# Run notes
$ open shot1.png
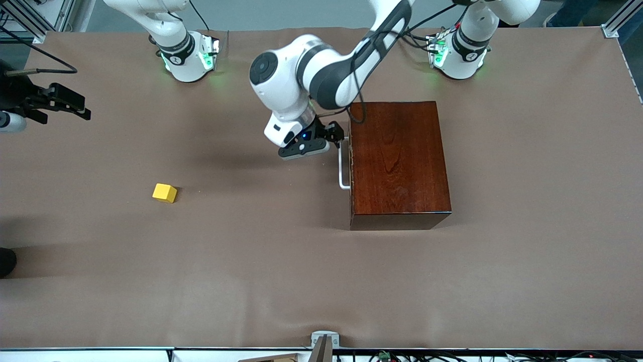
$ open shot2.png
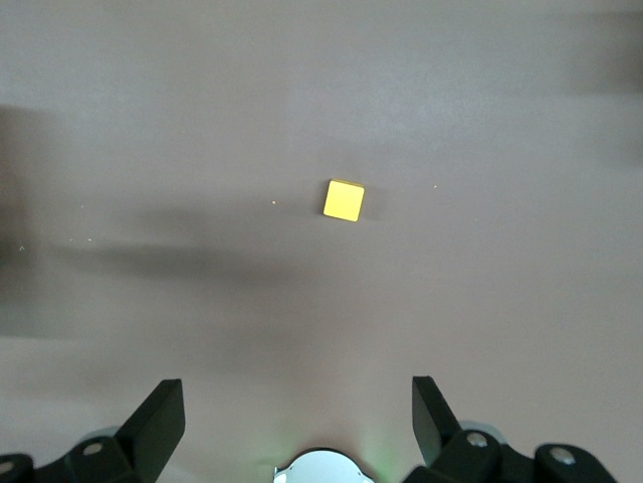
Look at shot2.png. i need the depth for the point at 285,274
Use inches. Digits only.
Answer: 24.9
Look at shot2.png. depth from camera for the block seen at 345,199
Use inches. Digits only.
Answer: 21.6
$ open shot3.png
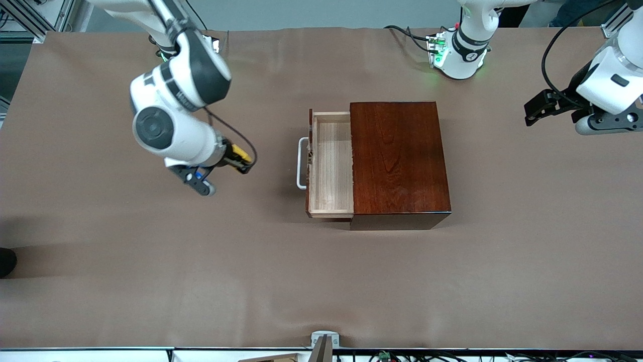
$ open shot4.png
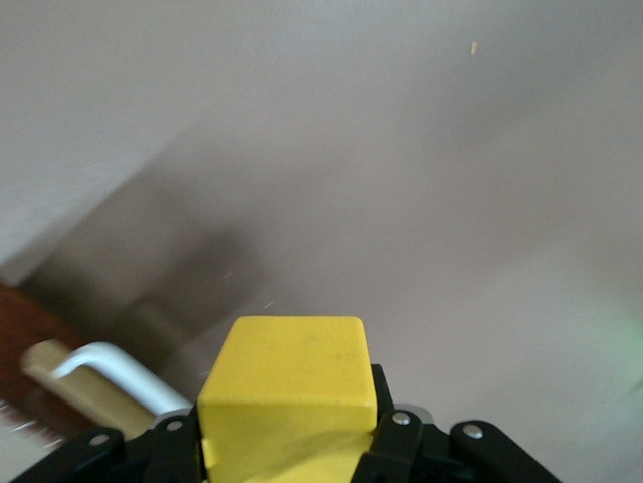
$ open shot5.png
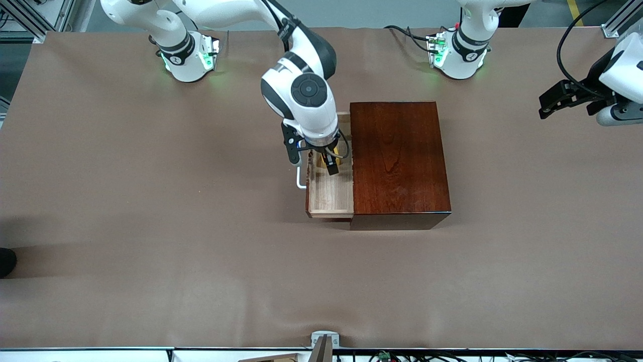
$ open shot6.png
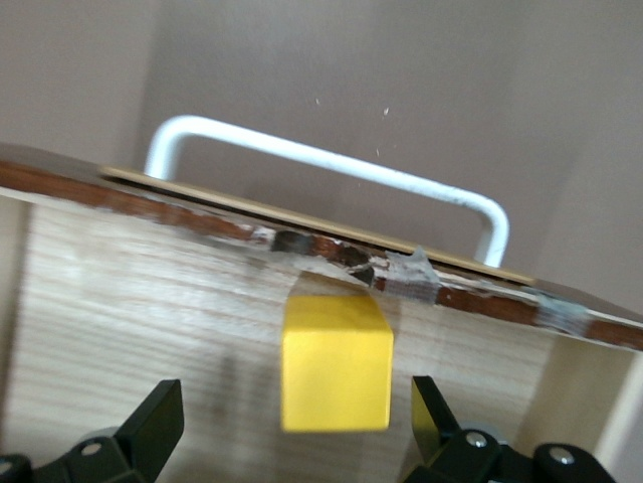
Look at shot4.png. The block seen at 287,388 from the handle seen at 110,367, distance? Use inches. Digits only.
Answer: 8.2
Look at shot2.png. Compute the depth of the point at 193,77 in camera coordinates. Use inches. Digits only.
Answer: 22.2
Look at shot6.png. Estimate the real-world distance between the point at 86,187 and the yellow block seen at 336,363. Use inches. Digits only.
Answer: 4.2
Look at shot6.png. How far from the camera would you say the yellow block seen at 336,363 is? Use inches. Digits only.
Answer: 5.9
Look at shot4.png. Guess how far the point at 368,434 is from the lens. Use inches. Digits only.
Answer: 4.2
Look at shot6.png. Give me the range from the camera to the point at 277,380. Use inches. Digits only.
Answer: 8.5
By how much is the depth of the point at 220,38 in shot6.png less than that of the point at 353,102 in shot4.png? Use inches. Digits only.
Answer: 2.3
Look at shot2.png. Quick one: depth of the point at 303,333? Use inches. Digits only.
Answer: 25.9
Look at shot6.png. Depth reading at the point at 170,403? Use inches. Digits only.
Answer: 5.4
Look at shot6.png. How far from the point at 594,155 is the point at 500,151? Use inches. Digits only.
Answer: 3.2
